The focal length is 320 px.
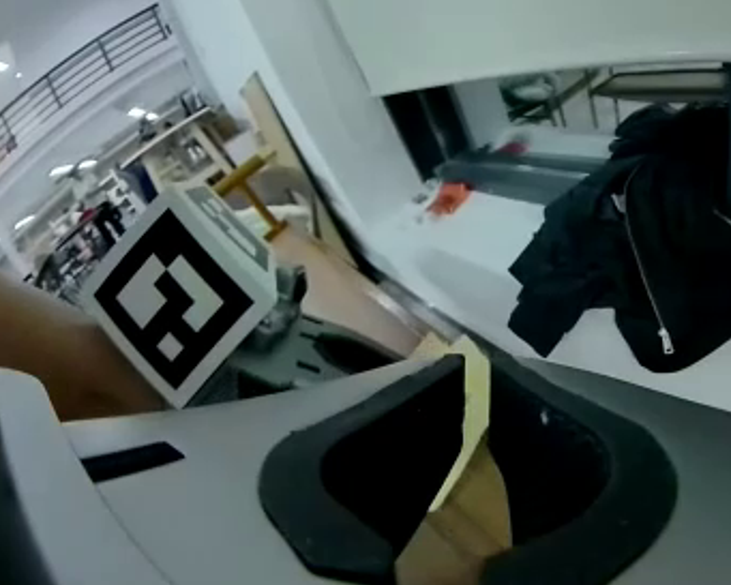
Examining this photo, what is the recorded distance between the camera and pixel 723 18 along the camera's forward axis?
103 mm

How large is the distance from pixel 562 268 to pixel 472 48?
1.341 feet

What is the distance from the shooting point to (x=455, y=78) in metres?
0.497

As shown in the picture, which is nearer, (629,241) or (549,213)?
(629,241)

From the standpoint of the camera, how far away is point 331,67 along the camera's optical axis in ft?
2.502

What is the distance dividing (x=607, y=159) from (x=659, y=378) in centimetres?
55.5

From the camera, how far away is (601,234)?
1.341 ft

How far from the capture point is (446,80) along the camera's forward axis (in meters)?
0.523

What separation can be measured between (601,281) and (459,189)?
1.928ft

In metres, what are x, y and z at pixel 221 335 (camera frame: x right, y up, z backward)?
(-0.054, -0.017, -0.130)

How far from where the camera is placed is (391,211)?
1.036 metres

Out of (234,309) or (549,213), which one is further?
(549,213)

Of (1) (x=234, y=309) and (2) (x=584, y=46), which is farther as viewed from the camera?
(2) (x=584, y=46)

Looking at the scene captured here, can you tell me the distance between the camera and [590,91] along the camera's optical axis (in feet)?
2.788

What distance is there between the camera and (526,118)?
1159mm

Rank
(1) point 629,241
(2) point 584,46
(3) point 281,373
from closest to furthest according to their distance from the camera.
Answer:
(3) point 281,373 < (2) point 584,46 < (1) point 629,241

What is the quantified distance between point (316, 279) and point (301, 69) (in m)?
0.647

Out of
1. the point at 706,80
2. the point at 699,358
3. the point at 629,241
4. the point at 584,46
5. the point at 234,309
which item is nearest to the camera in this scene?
the point at 234,309

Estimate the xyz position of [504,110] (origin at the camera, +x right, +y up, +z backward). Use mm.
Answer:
(511, 694, -1026)

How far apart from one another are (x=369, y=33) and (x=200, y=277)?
0.762 meters

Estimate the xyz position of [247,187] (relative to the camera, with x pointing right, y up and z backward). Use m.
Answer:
(-0.218, 0.176, -0.579)

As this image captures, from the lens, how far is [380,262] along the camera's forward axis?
1042mm

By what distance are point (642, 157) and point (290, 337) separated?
55.6 cm
